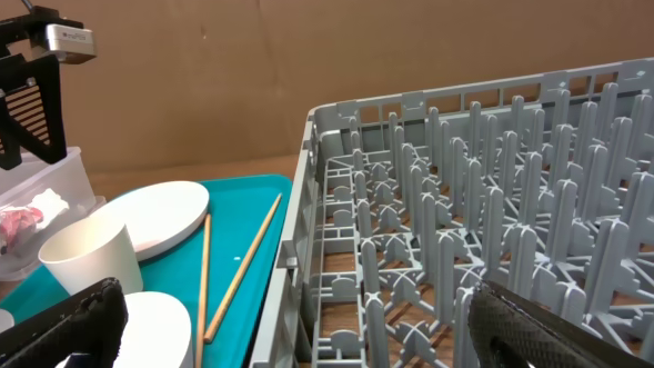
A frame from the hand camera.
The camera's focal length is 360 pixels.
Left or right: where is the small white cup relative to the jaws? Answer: Left
